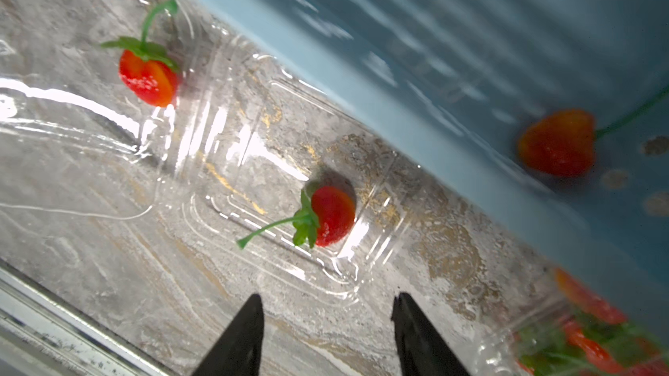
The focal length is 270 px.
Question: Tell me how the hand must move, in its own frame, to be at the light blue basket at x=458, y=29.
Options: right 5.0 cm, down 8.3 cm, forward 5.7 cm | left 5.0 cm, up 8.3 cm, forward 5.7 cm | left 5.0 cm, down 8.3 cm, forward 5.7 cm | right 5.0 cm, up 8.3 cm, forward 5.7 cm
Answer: right 5.0 cm, up 8.3 cm, forward 5.7 cm

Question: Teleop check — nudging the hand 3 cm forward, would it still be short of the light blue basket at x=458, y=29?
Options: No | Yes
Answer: Yes

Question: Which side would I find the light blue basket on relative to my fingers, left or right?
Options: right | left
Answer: right

